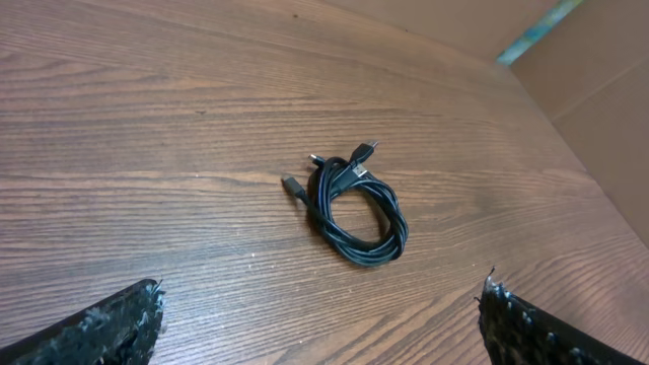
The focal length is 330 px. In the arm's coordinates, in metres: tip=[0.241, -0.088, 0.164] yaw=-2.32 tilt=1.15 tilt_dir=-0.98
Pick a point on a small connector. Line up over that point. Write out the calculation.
Small connector: pixel (294, 188)
Where the gripper would land: below the picture
Error right in the picture ≈ 0.055 m
Error up in the picture ≈ 0.167 m
Picture right, in the arm's axes = (cos(yaw), sin(yaw)) = (cos(-2.32), sin(-2.32)) = (-0.681, -0.732)
Picture up, in the arm's axes = (-sin(yaw), cos(yaw)) = (0.732, -0.681)
Move = error right × picture right + error up × picture up = 0.055 × (-0.681, -0.732) + 0.167 × (0.732, -0.681) = (0.085, -0.154) m
Target = tip + move = (0.241, -0.088) + (0.085, -0.154) = (0.326, -0.242) m
Length of the move = √(0.085² + (-0.154)²) = 0.176 m
Lined up before moving (within 0.02 m)? 0.176 ≥ 0.02, so no
